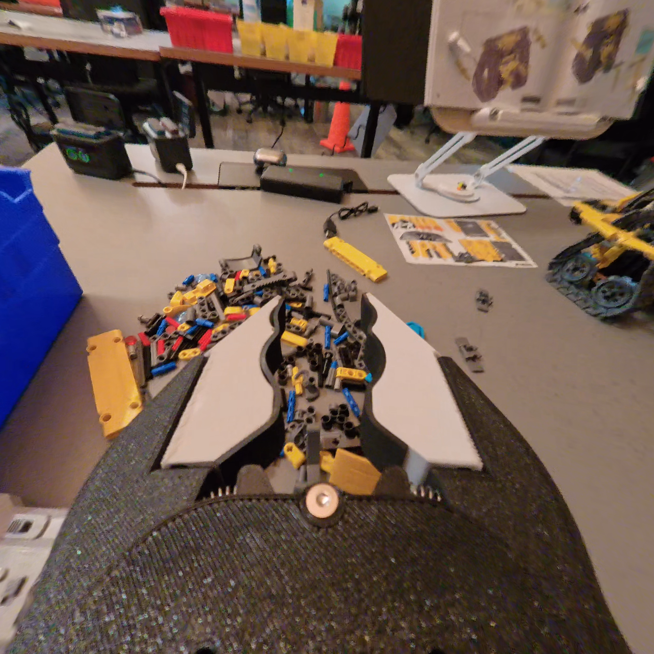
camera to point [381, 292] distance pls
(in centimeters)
~30.5 cm
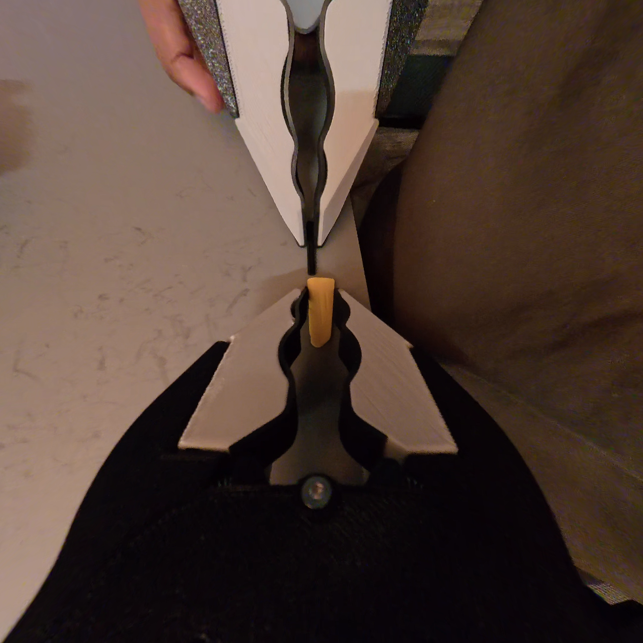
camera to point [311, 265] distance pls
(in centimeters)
~15.4 cm
